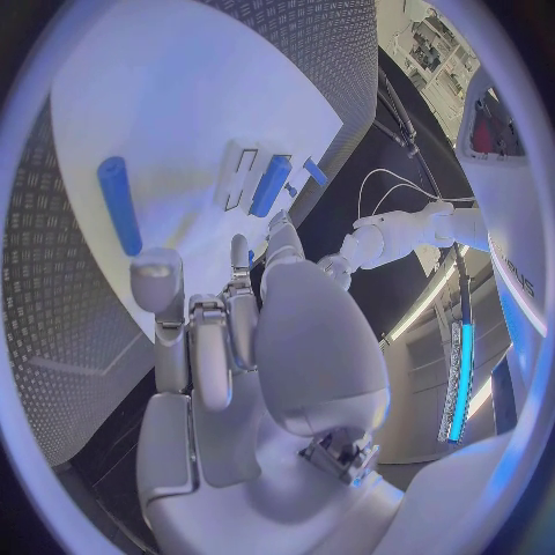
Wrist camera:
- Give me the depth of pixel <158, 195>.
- 83 millimetres.
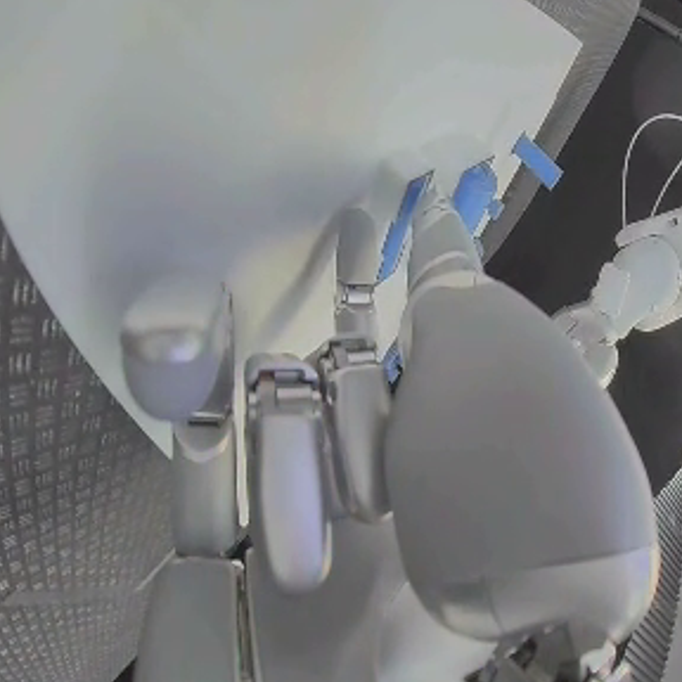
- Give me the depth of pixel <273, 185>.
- 86 millimetres.
